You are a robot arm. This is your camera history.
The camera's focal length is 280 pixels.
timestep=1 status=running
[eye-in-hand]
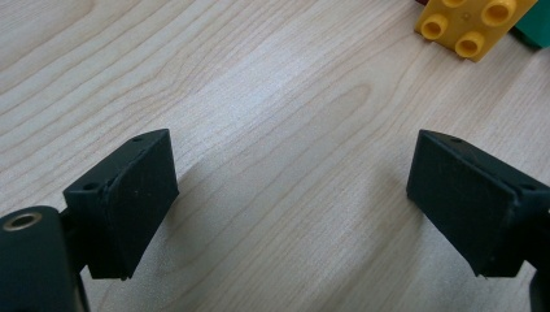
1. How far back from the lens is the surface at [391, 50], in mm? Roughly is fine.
The camera sees the surface at [391, 50] at a depth of 126 mm.
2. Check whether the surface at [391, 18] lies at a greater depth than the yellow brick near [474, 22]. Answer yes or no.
yes
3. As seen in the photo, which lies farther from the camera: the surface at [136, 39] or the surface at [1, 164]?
Out of the surface at [136, 39] and the surface at [1, 164], the one further from the camera is the surface at [136, 39].
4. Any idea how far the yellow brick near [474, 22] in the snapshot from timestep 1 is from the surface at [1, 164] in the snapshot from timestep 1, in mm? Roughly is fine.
The 3D distance between the yellow brick near [474, 22] in the snapshot from timestep 1 and the surface at [1, 164] in the snapshot from timestep 1 comes to 187 mm.
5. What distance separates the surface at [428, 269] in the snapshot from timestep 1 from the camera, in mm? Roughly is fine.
The depth of the surface at [428, 269] in the snapshot from timestep 1 is 90 mm.
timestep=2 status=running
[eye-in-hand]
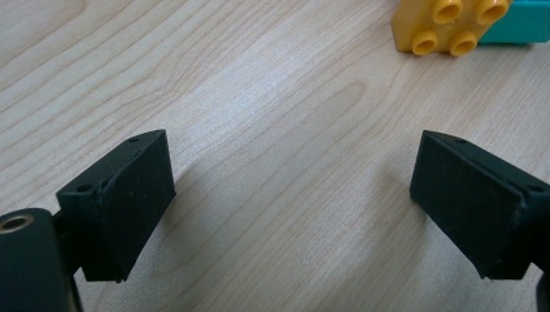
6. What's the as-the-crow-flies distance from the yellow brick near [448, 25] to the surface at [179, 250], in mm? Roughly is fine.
The estimated distance from the surface at [179, 250] to the yellow brick near [448, 25] is 130 mm.
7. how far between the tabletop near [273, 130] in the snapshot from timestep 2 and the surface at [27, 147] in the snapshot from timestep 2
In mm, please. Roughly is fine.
The distance separating the tabletop near [273, 130] in the snapshot from timestep 2 and the surface at [27, 147] in the snapshot from timestep 2 is roughly 91 mm.
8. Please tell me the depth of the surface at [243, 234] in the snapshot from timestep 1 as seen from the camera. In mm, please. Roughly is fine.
The surface at [243, 234] in the snapshot from timestep 1 appears at a camera distance of 93 mm.
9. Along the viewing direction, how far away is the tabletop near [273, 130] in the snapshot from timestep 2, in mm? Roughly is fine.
Seen from the camera, the tabletop near [273, 130] in the snapshot from timestep 2 lies at a depth of 108 mm.
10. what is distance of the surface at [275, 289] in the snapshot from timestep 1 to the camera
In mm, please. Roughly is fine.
From the lens, the surface at [275, 289] in the snapshot from timestep 1 is about 87 mm away.
